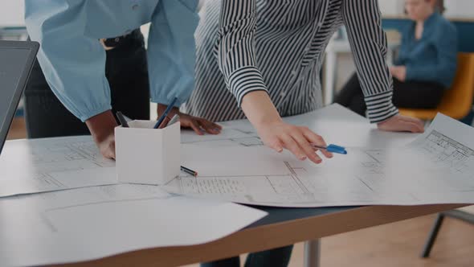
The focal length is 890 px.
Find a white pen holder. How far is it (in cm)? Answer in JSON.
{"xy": [147, 153], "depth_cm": 156.0}
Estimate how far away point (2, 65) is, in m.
1.57
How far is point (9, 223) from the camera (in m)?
1.41
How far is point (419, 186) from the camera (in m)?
1.59
